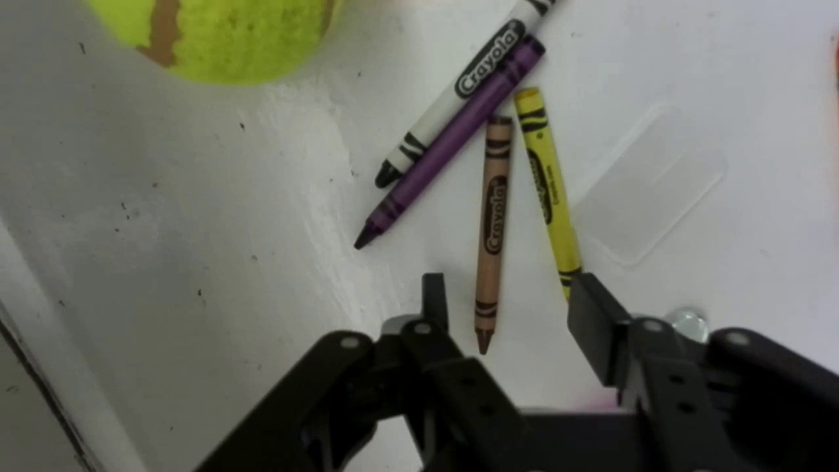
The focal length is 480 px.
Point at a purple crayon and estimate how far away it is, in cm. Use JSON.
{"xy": [452, 138], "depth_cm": 15.7}
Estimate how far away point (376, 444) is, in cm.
19.9
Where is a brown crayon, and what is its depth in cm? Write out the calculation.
Position in the image: (492, 217)
Edge pixels: (484, 354), (500, 116)
Size in pixels = sqrt((500 - 484)^2 + (354 - 116)^2) = 239 px
Real size ≈ 8.9 cm
Depth = focal length * real size / size in pixels = 480 * 8.9 / 239 = 17.9 cm
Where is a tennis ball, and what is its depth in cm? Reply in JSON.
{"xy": [230, 39], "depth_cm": 10.5}
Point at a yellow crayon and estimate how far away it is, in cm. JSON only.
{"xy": [552, 202], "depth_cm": 16.5}
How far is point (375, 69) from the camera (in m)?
0.155
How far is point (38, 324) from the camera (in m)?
0.181
